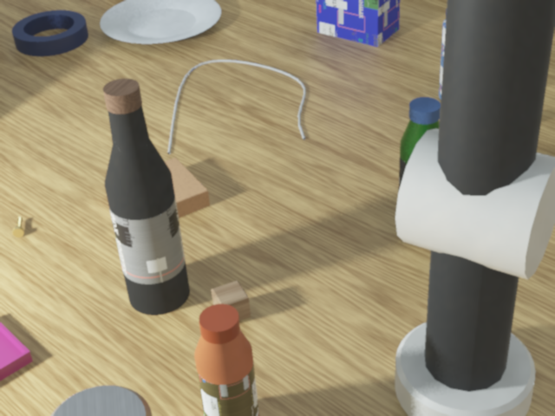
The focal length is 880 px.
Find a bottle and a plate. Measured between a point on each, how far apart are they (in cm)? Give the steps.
Bottle: pixel (225, 365), depth ≈ 66.3 cm
Plate: pixel (159, 20), depth ≈ 137.2 cm
Gap in the image plane ≈ 43.5 cm
Depth gap = 137.2 - 66.3 = 70.9 cm
Distance = sqrt(gap in the image plane^2 + depth gap^2) = sqrt(43.5^2 + 70.9^2) = 83.2 cm
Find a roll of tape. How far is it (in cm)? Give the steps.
Location: (50, 42)
Edges: (14, 40), (86, 26)
Apparent span = sqrt((86 - 14)^2 + (40 - 26)^2) = 73 px
Actual span ≈ 10.6 cm
Depth = focal length * actual span / apparent span = 880 * 10.6 / 73 = 127.8 cm
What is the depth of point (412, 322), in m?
0.815
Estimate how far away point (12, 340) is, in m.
0.814
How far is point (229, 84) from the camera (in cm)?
120.1
